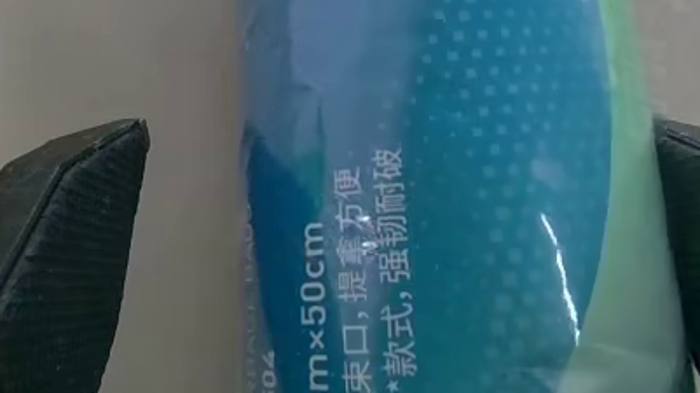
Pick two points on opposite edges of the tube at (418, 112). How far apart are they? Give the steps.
Actual size ≈ 4.8 cm
Endpoints: (242, 115), (649, 109)
Size in pixels = √((649 − 242)² + (115 − 109)²) = 407 px
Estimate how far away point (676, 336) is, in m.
0.075
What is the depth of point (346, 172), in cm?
7.4
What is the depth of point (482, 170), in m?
0.072
